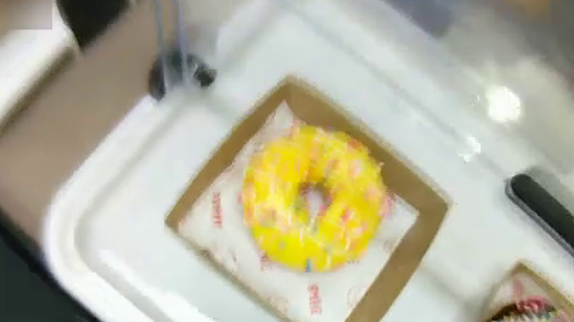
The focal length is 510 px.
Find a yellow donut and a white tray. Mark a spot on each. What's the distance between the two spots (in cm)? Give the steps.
Yellow donut: pixel (317, 158), depth ≈ 32.3 cm
White tray: pixel (116, 257), depth ≈ 32.0 cm
Difference across the image ≈ 14.6 cm
Depth difference = 32.3 - 32.0 = 0.3 cm
Straight-line distance = sqrt(difference across the image^2 + depth difference^2) = sqrt(14.6^2 + 0.3^2) = 14.6 cm
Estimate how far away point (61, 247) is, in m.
0.300
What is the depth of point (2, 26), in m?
0.327
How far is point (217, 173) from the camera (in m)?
0.334
